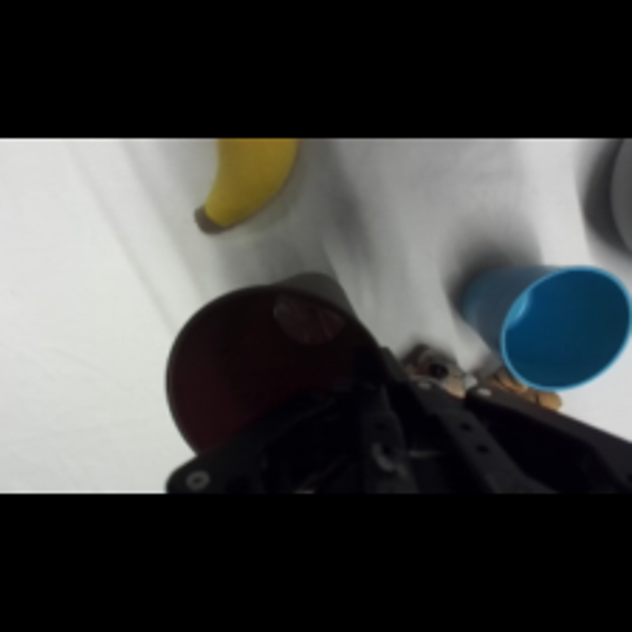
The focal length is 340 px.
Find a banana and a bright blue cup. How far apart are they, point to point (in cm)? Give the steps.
Banana: pixel (246, 179), depth ≈ 22.4 cm
Bright blue cup: pixel (565, 328), depth ≈ 25.1 cm
Offset in the image plane ≈ 25.0 cm
Depth offset = 25.1 − 22.4 = 2.7 cm
Total distance = √(offset in the image plane² + depth offset²) = √(25.0² + 2.7²) = 25.1 cm
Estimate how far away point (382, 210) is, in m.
0.26
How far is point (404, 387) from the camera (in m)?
0.12
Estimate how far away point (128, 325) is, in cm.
28.6
